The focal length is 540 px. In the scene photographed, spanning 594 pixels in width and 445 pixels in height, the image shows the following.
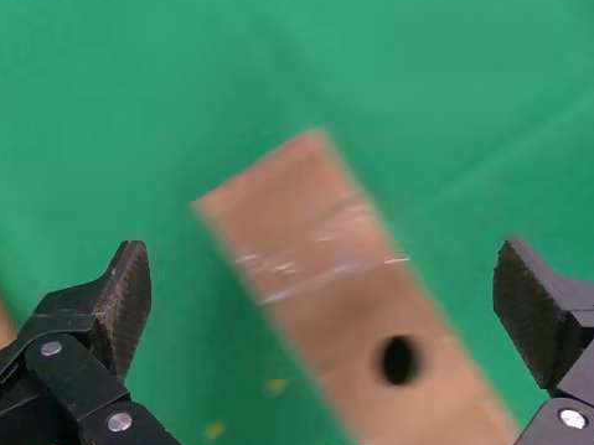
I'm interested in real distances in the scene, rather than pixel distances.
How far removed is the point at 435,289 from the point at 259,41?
244mm

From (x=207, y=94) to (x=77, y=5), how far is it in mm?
121

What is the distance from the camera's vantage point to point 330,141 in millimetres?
431

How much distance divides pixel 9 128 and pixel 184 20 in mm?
158

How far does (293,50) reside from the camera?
0.43 meters

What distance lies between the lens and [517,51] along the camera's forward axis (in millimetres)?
446

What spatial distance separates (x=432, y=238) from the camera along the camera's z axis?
0.44 metres

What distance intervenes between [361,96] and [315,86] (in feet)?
0.12

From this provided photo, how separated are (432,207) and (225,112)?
18.3cm

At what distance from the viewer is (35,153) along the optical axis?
41.1cm

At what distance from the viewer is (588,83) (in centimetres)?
45.2

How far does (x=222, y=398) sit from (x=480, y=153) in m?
0.29

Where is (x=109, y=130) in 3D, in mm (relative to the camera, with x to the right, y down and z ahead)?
(-145, -71, 416)

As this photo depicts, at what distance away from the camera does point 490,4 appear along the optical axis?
0.44 meters

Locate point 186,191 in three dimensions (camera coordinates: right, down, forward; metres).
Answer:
(-0.087, -0.024, 0.422)

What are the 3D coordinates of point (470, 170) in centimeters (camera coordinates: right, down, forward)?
(14.1, -4.3, 44.3)

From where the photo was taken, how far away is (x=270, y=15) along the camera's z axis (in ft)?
1.40

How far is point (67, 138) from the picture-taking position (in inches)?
16.26
